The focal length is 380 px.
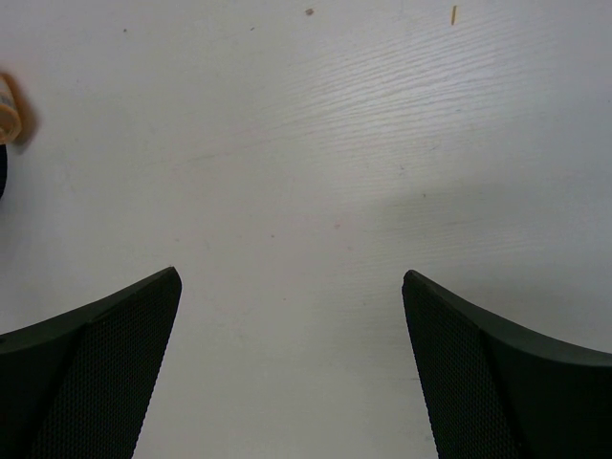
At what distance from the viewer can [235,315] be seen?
15.32 inches

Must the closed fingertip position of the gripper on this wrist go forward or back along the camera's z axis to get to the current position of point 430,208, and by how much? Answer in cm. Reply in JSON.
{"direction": "forward", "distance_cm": 15.0}

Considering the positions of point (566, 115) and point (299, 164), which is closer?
point (566, 115)

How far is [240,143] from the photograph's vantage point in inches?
13.98

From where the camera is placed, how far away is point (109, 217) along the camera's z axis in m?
0.437

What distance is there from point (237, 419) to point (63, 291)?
0.289m

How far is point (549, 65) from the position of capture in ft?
0.836

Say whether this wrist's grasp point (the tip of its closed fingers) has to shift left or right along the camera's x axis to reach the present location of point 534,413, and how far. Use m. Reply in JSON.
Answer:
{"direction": "right", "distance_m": 0.045}

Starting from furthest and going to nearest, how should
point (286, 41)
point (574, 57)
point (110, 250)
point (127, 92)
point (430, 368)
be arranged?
point (110, 250)
point (127, 92)
point (286, 41)
point (574, 57)
point (430, 368)

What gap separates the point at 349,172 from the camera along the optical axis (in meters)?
0.320

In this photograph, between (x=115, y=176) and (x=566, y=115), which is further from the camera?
(x=115, y=176)

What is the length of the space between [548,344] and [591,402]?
0.028 metres

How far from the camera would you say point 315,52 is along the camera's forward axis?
315 mm

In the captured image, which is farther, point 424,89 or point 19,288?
point 19,288

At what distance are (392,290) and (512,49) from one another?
202 millimetres

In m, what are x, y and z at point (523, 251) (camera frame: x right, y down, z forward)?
(0.163, 0.012, 0.279)

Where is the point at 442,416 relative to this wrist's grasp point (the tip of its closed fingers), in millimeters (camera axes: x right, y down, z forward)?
(45, 35, -43)

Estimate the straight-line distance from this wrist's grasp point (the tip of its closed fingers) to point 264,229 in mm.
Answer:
214

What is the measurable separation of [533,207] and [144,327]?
27.1cm

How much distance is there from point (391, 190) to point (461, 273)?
0.086 metres

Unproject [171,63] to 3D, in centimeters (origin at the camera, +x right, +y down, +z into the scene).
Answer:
(-13.4, -17.1, 37.0)

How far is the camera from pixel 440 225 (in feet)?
0.980

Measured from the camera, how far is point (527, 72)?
0.260 metres

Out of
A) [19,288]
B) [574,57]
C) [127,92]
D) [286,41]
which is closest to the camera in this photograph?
[574,57]

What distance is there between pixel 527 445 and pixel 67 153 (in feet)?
1.705

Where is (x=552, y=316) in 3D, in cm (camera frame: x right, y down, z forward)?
(18.5, 6.1, 27.9)

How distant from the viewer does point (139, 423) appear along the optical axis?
11.7 centimetres
